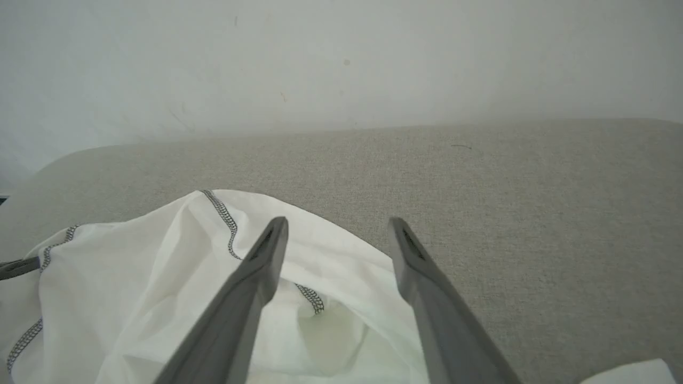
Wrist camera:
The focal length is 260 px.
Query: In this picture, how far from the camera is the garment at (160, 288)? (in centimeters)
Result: about 21 cm
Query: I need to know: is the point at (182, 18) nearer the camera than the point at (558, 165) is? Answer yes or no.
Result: no
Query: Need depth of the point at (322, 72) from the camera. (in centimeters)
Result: about 42 cm
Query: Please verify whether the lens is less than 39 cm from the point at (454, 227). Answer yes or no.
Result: yes
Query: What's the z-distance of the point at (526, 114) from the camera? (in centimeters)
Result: about 41 cm
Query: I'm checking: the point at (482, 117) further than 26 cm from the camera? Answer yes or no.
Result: yes
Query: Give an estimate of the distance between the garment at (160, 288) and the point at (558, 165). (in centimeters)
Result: about 38 cm
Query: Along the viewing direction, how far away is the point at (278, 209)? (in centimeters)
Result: about 25 cm
